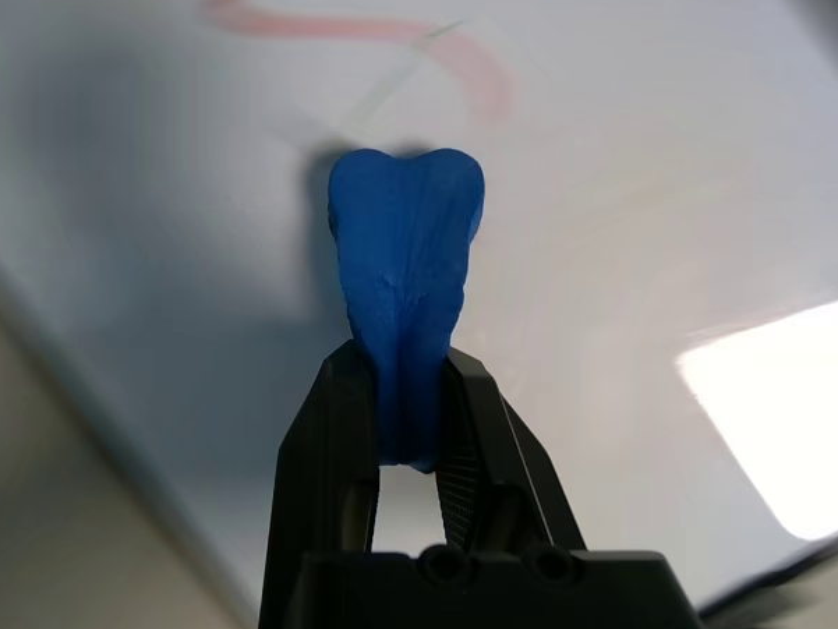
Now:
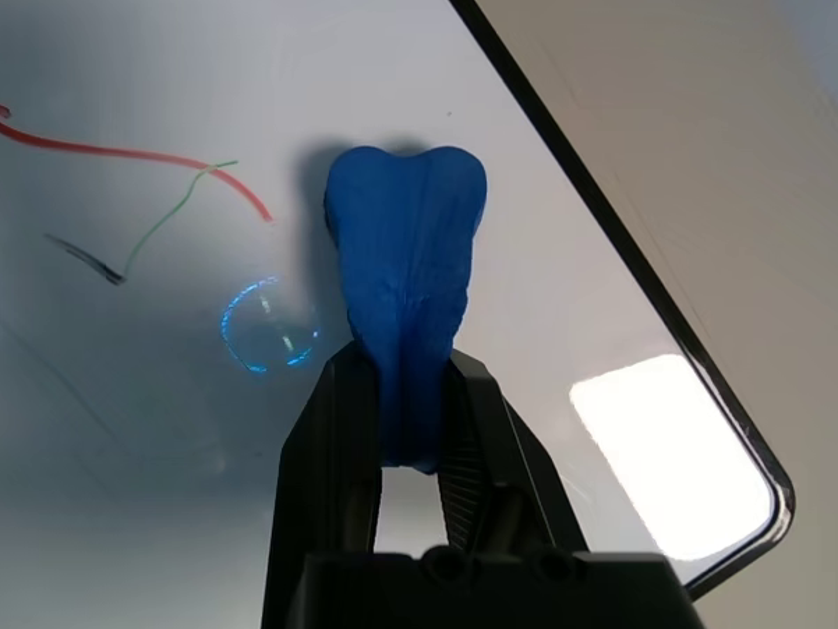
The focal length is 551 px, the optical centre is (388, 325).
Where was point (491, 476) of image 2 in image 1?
on the gripper
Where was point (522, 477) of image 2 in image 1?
on the gripper
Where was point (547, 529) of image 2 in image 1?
on the gripper
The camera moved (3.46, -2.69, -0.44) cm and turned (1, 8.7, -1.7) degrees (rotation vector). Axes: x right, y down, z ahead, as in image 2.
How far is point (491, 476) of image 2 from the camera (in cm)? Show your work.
Match in image 1: it moves with the camera, so can't triangulate
Estimated depth ≈ 8.4 cm
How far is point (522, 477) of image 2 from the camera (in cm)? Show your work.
Match in image 1: it moves with the camera, so can't triangulate
Estimated depth ≈ 8.6 cm
